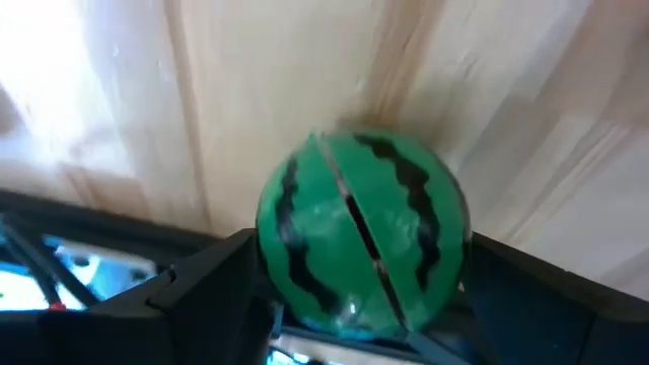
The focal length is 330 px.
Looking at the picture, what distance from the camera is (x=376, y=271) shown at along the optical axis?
8.1 centimetres

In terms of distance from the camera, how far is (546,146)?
10.5cm

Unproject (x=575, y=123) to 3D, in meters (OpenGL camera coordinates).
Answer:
(0.075, 0.019, -0.098)

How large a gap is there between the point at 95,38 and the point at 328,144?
0.081 metres

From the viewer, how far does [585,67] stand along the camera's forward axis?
0.086m

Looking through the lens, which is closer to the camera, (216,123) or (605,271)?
(216,123)

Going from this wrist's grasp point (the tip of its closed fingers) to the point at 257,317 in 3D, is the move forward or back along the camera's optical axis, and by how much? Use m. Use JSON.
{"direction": "forward", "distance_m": 0.062}

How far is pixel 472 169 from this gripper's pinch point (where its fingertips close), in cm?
4.9

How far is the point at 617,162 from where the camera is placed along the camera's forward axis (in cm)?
10.6

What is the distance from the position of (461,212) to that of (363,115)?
0.043m

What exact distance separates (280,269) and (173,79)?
72 mm

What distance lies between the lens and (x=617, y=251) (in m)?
0.137

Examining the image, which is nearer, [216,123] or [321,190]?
[321,190]

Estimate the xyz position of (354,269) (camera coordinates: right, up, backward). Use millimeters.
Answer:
(7, -21, -81)

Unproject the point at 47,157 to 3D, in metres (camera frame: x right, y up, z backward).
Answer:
(-0.130, 0.013, -0.150)

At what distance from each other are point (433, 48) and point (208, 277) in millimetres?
81

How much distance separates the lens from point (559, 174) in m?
0.113

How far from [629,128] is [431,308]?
8.0 centimetres

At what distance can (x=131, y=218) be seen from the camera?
7.03 inches

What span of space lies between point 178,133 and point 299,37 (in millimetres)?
64

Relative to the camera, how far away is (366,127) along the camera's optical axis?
0.364 feet

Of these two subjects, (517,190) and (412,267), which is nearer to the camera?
(412,267)

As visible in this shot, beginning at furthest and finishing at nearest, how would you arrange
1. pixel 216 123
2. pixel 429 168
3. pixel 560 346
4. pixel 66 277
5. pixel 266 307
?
pixel 266 307 > pixel 66 277 > pixel 216 123 > pixel 429 168 > pixel 560 346

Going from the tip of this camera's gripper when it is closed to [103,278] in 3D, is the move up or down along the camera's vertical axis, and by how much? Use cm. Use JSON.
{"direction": "down", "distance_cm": 3.3}

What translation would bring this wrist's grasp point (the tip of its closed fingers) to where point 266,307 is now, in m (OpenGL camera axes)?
(-0.043, -0.047, -0.067)

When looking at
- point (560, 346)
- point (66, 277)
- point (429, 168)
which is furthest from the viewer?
point (66, 277)

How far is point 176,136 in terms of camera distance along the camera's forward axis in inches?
5.03
